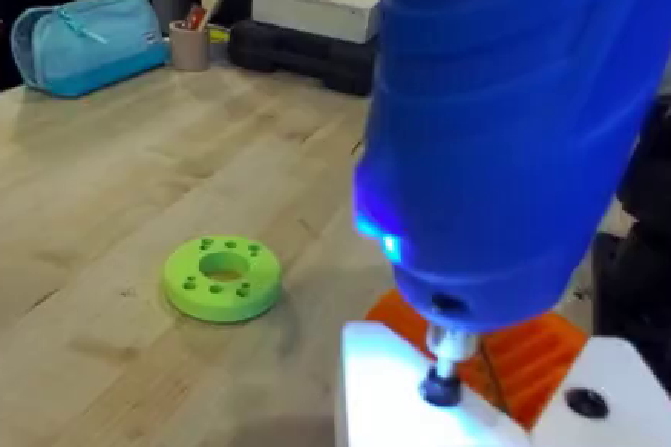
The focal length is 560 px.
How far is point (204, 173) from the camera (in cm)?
58.8
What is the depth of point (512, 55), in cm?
7.5
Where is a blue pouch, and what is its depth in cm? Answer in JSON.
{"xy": [89, 40], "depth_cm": 70.4}
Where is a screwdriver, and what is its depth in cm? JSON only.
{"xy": [504, 140], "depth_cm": 8.1}
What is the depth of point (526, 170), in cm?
8.3
